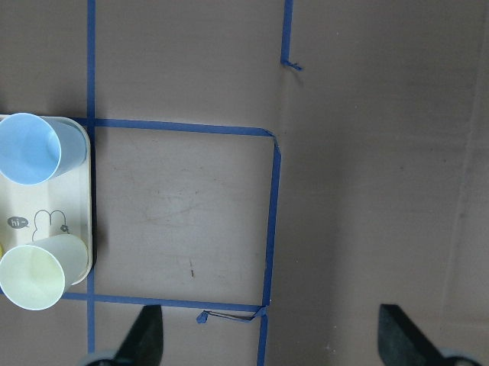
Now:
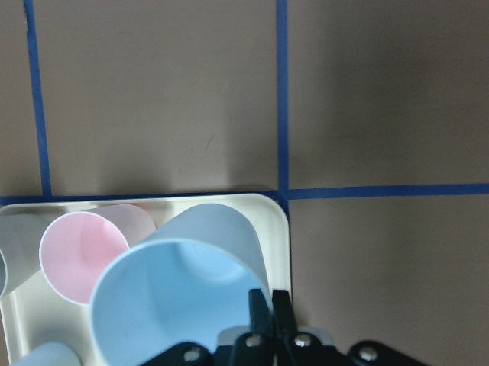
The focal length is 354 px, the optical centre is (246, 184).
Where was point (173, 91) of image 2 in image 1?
[10, 34]
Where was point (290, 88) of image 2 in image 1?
[97, 42]
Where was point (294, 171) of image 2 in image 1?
[99, 104]
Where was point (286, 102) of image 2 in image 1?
[94, 52]
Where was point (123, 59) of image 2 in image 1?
out of view
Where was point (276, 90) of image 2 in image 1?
[87, 42]
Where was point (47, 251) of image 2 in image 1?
out of view
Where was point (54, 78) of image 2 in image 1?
out of view
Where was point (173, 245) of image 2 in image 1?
out of view
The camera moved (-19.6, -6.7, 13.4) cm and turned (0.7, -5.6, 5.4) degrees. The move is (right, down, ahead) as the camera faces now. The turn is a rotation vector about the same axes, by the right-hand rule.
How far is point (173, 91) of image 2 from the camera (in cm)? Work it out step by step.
In image 1: (10, 34)
Lens distortion: small
Corrected for the turn = (10, 34) rotated by (-0.7, 5.6, -5.4) degrees = (46, 67)
Disparity in x = 46 − 173 = -127 px
Pixels from centre = 46 − 246 = -200 px
Depth = (focal length × move right − pixels from centre × move ahead) ÷ disparity = (354 × (-19.6) − (-200) × 13.4) ÷ (-127) = (-6938.4 − (-2680)) ÷ (-127) = -4258.4 ÷ (-127) = 33.5 cm
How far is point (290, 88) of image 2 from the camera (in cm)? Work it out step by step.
In image 1: (97, 42)
Lens distortion: small
Corrected for the turn = (97, 42) rotated by (-0.7, 5.6, -5.4) degrees = (125, 65)
Disparity in x = 125 − 290 = -165 px
Pixels from centre = 125 − 246 = -121 px
Depth = (focal length × move right − pixels from centre × move ahead) ÷ disparity = (354 × (-19.6) − (-121) × 13.4) ÷ (-165) = (-6938.4 − (-1621.4)) ÷ (-165) = -5317 ÷ (-165) = 32.2 cm
